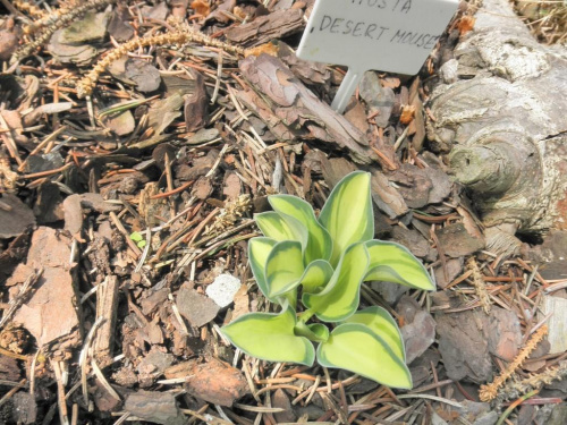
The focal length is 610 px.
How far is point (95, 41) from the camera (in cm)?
35.2
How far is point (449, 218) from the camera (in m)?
0.334
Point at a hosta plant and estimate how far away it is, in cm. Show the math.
Location: (327, 287)
Edges: (304, 201), (345, 368)
Apparent span = √((345 - 304)² + (368 - 201)²) = 172 px
Real span ≈ 7.7 cm
Depth = focal length × real span / apparent span = 610 × 7.7 / 172 = 27.3 cm
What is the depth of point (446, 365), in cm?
29.8
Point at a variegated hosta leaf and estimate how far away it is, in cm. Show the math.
Location: (364, 356)
Edges: (328, 339), (411, 377)
Apparent span = √((411 - 328)² + (377 - 339)²) = 91 px
Real span ≈ 3.9 cm
Depth = focal length × real span / apparent span = 610 × 3.9 / 91 = 26.1 cm
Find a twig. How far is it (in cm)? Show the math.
Location: (512, 366)
Edges: (481, 400), (547, 326)
Apparent span = √((547 - 481)² + (400 - 326)²) = 99 px
Real span ≈ 4.8 cm
Depth = focal length × real span / apparent span = 610 × 4.8 / 99 = 29.6 cm
